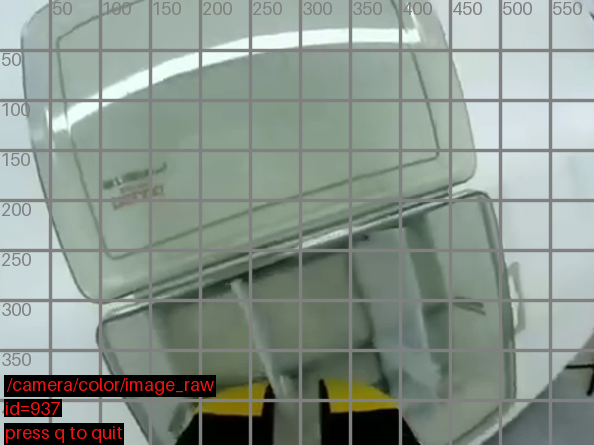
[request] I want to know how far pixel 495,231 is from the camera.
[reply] About 11.1 cm from the camera.
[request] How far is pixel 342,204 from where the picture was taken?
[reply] 10.8 cm.
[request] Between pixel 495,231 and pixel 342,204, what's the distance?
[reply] Somewhere around 7.1 cm.
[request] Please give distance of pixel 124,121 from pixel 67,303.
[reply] About 10.3 cm.
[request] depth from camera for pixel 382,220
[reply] I'd say 10.3 cm.
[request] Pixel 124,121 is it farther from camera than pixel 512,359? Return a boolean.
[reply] False
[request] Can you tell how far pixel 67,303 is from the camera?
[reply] Maybe 12.0 cm.
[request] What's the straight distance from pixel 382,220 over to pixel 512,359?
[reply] Just about 10.2 cm.
